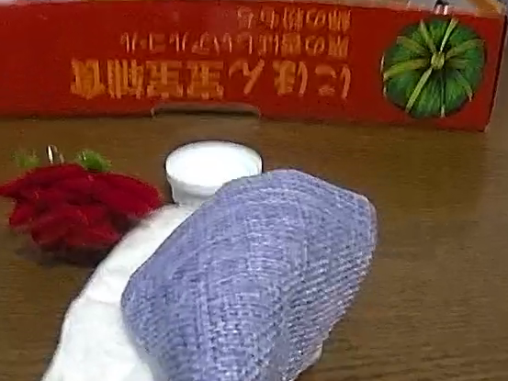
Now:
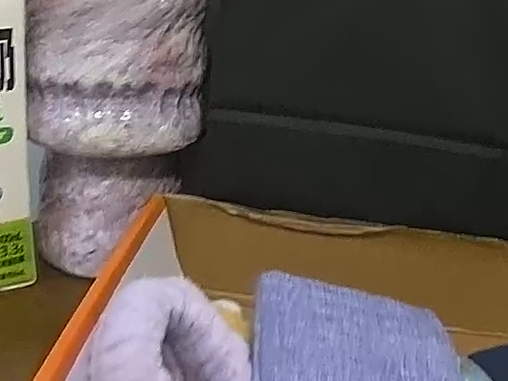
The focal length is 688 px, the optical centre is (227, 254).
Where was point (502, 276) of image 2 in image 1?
out of view
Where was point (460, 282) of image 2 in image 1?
out of view
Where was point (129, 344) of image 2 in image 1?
out of view
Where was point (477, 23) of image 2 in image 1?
out of view
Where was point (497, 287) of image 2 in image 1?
out of view
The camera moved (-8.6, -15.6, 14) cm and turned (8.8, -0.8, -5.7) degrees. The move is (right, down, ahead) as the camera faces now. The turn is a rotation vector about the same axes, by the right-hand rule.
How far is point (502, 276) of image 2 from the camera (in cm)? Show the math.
In image 1: out of view, so can't triangulate
Depth ≈ 42.0 cm
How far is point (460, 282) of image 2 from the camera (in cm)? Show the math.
In image 1: out of view, so can't triangulate
Depth ≈ 42.5 cm
